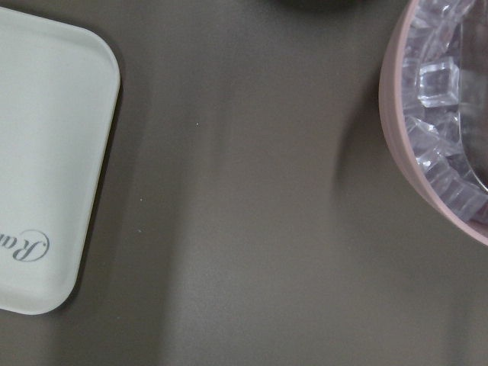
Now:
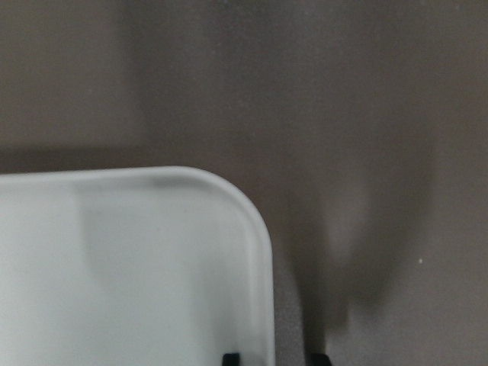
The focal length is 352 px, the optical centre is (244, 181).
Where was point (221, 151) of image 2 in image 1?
[112, 35]
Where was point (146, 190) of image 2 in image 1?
[68, 43]
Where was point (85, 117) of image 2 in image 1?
out of view
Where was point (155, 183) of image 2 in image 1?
[74, 41]
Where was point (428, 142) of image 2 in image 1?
[214, 62]
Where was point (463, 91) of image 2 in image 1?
[235, 43]
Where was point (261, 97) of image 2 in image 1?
[139, 15]
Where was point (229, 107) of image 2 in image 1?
[122, 15]
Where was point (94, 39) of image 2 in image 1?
out of view
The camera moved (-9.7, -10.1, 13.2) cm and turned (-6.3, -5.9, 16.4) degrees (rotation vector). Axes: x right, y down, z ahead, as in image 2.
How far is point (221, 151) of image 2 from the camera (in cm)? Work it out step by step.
In image 1: (112, 35)
Lens distortion: small
Corrected for the turn = (112, 35) rotated by (6.3, 5.9, -16.4) degrees = (105, 34)
Parallax in y = 34 - 151 = -117 px
Pixels from centre = 34 - 181 = -147 px
Depth = (focal length · move down - pixels from centre · move ahead) / parallax = (352 · (-10.1) - (-147) · 13.2) / (-117) = (-3555.2 - (-1940.4)) / (-117) = -1614.8 / (-117) = 13.8 cm
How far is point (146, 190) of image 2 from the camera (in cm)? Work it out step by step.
In image 1: (68, 43)
Lens distortion: small
Corrected for the turn = (68, 43) rotated by (6.3, 5.9, -16.4) degrees = (68, 56)
Parallax in y = 56 - 190 = -134 px
Pixels from centre = 56 - 181 = -125 px
Depth = (focal length · move down - pixels from centre · move ahead) / parallax = (352 · (-10.1) - (-125) · 13.2) / (-134) = (-3555.2 - (-1650)) / (-134) = -1905.2 / (-134) = 14.2 cm
